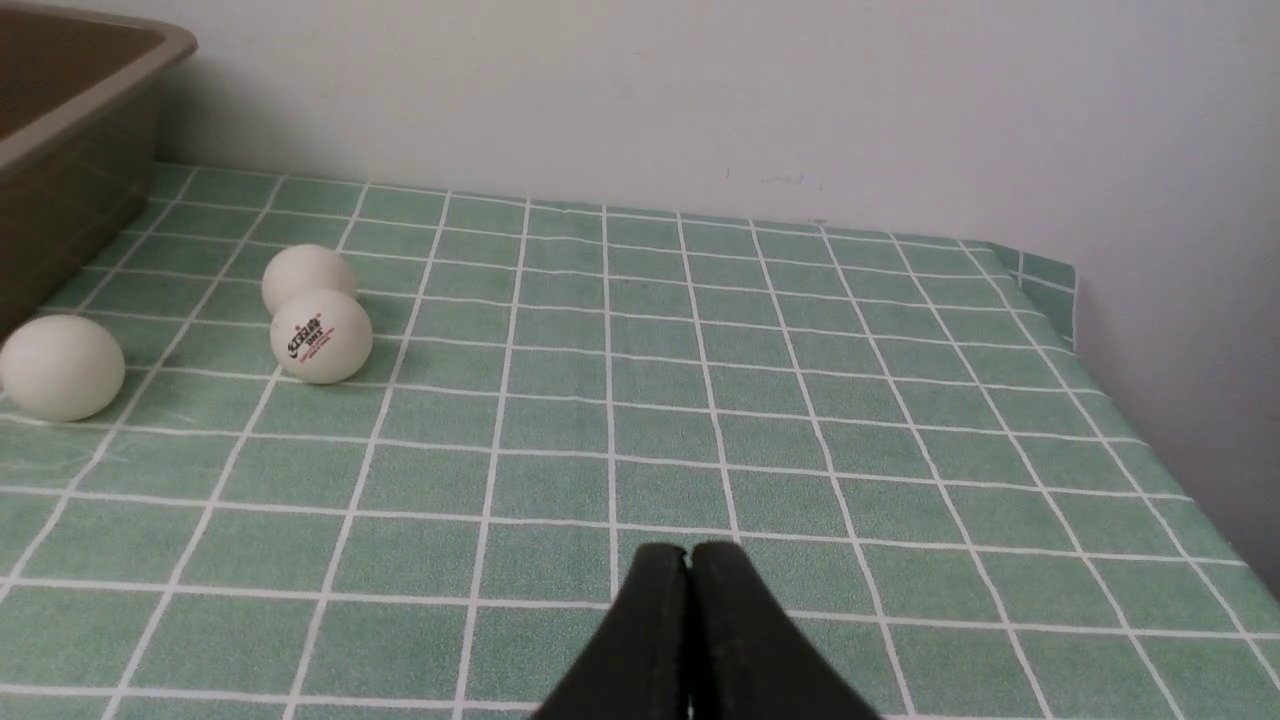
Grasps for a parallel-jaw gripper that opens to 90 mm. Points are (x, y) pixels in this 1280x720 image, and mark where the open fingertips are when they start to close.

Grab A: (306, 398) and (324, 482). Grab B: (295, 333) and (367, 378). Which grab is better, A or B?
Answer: B

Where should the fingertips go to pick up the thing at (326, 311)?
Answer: [[238, 369], [405, 360]]

